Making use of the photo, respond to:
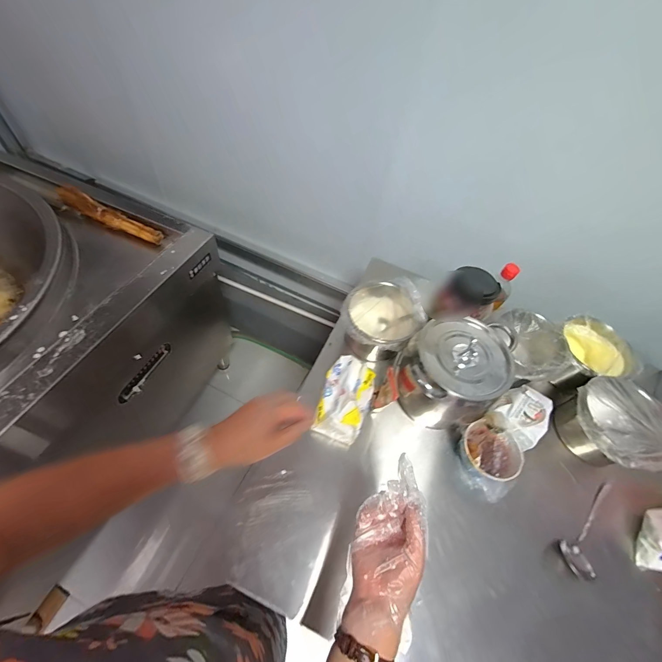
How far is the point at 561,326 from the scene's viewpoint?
2.304 ft

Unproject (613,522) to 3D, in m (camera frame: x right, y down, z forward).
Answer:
(0.535, 0.362, 0.602)

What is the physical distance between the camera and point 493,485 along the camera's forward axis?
0.569 metres

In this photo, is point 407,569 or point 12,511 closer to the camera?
point 12,511

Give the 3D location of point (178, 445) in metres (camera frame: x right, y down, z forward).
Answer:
(-0.163, 0.123, 0.340)

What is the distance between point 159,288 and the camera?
776 mm

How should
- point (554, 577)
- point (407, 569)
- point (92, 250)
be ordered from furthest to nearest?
1. point (92, 250)
2. point (554, 577)
3. point (407, 569)

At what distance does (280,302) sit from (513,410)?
1.042m

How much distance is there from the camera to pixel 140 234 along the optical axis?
0.903 m

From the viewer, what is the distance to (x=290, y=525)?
0.529 metres

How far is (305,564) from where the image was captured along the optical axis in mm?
497

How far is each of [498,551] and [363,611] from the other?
352mm

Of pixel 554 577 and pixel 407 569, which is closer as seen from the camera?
pixel 407 569

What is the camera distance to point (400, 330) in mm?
722

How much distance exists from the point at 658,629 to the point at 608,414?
13.01 inches

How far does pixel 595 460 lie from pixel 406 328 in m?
0.464

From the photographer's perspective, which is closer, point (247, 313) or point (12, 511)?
point (12, 511)

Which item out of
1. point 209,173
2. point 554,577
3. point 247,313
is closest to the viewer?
point 554,577

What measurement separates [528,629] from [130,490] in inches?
23.29

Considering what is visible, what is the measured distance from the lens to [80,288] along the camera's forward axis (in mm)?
807

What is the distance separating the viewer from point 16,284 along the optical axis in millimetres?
919

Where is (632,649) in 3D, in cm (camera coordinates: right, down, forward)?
(46.9, 49.6, 49.6)

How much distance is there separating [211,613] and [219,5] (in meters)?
2.041
